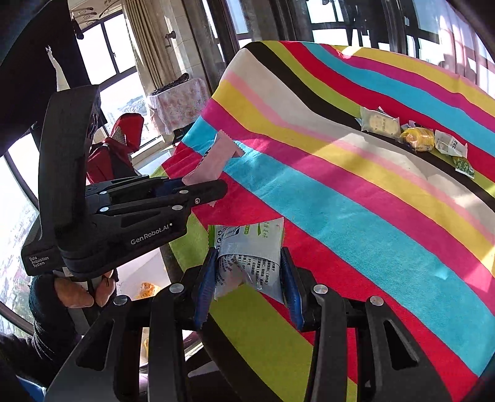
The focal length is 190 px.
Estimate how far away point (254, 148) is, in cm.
29.6
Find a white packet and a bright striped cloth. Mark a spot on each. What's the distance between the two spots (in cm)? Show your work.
White packet: at (248, 249), depth ≈ 10.0 cm
Bright striped cloth: at (384, 219), depth ≈ 15.3 cm
Gap across the image ≈ 13.4 cm
Depth gap = 15.3 − 10.0 = 5.3 cm
Distance = √(gap across the image² + depth gap²) = √(13.4² + 5.3²) = 14.4 cm
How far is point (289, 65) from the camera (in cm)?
32.3
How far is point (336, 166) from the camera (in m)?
0.223
